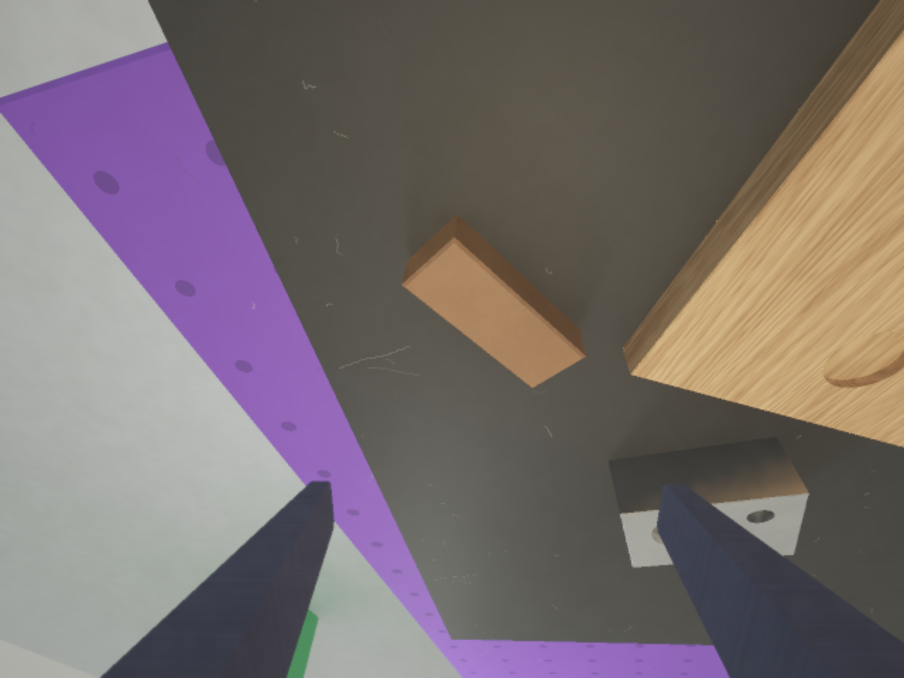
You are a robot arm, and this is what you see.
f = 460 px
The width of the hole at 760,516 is 13 millimeters.
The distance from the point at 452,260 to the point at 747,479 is 191 millimeters.
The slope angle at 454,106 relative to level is 0 degrees.
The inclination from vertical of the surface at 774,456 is 0 degrees.
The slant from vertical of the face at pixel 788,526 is 90 degrees.
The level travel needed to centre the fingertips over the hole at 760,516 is 178 millimeters.
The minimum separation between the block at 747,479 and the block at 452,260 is 94 millimeters.
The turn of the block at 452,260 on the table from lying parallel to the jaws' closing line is 44 degrees.
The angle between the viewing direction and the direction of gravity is 41 degrees.
